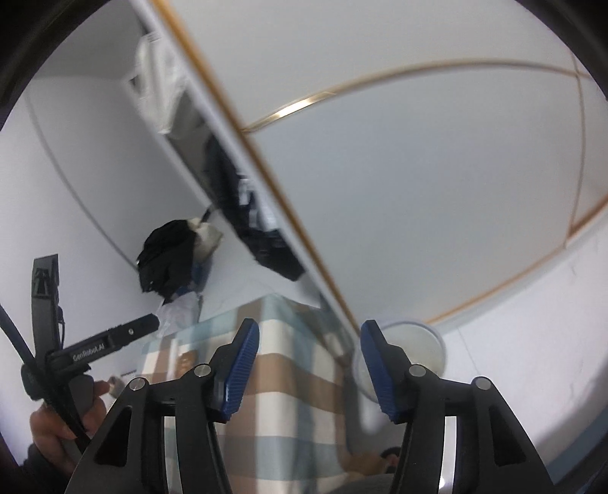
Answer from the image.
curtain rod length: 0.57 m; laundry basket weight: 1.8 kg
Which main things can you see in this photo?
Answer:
White panels with gold trim, checked fabric, dark clothes, a hand, a black device, gripper fingers, a round pale object
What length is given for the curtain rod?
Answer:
0.57 m
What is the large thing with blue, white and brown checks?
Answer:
It looks like a piece of checked fabric, such as a bed cover.
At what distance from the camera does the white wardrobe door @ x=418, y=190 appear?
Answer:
About 300 millimetres from the camera.
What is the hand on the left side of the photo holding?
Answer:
The hand is holding a black device with a jointed arm.
